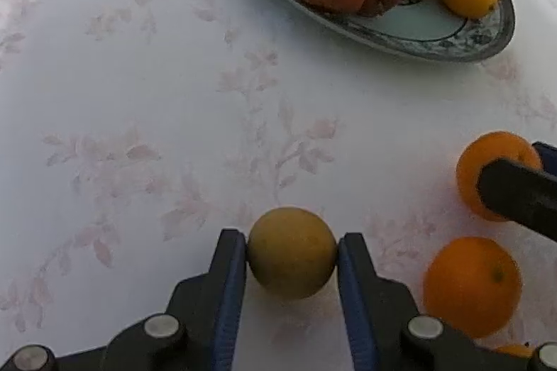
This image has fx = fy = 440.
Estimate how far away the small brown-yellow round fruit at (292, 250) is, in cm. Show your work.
Physical size ~ 2.6 cm
Edges: (292, 206), (292, 300)
Size in pixels = 300 - 206 = 94 px
Depth = focal length * physical size / size in pixels = 440 * 2.6 / 94 = 12.2 cm
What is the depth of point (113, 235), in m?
0.128
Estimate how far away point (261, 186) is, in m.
0.151
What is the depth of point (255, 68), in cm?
17.9
